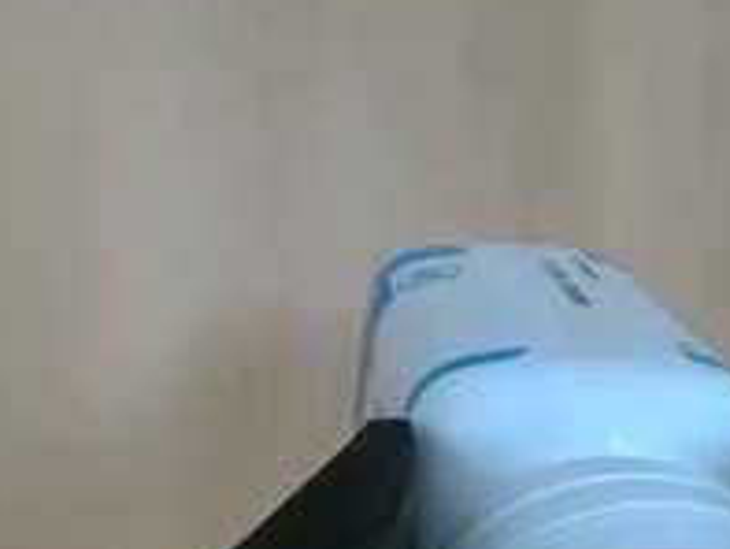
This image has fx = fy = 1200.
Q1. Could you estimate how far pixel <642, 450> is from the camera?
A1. Estimated at 100 millimetres.

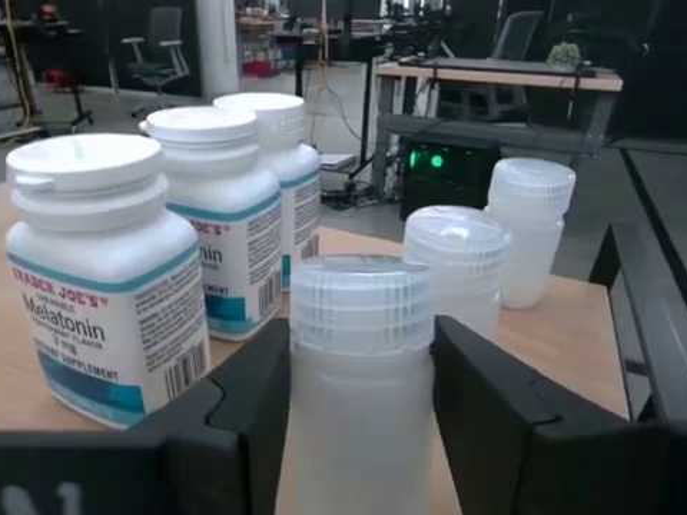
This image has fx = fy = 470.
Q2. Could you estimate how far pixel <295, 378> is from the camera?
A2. Estimated at 97 millimetres.

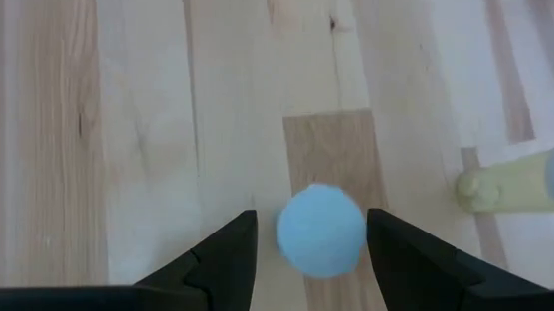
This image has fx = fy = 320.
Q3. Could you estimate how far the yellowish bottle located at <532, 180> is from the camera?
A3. Estimated at 116 millimetres.

